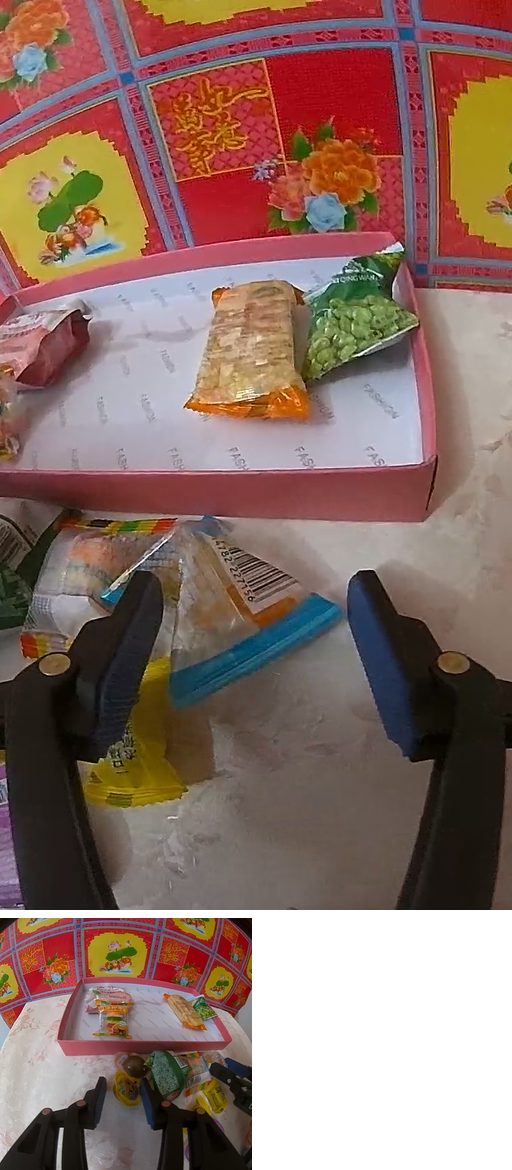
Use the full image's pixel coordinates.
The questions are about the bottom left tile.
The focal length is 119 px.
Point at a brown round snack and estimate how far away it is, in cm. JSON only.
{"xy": [133, 1066], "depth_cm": 12.6}
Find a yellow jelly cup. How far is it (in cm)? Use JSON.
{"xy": [127, 1089], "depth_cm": 10.9}
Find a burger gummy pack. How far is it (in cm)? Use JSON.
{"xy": [114, 1020], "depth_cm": 15.1}
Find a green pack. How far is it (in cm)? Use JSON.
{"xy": [165, 1074], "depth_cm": 10.7}
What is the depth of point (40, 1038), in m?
0.154
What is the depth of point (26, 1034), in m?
0.156
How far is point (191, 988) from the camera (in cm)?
23.6
